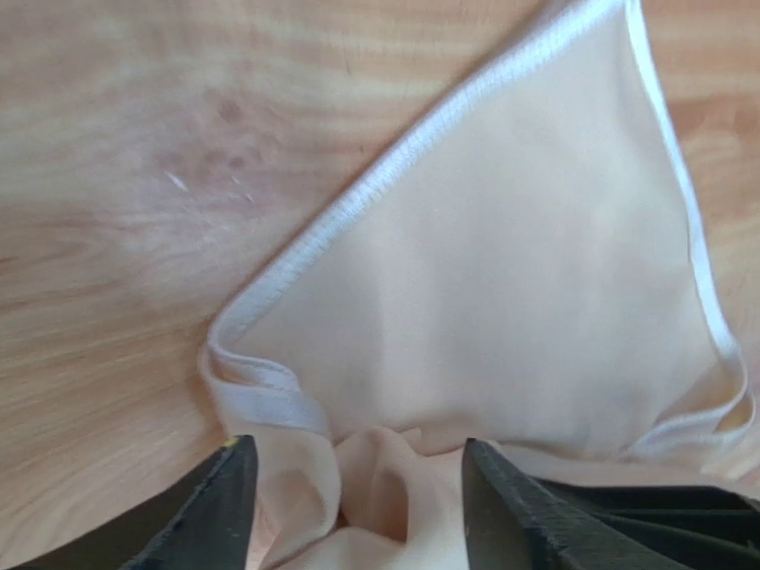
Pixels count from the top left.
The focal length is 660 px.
Where does the cloth at (486, 305) sit, left or right, with respect to the gripper? Tell me briefly.
=> Should be right.
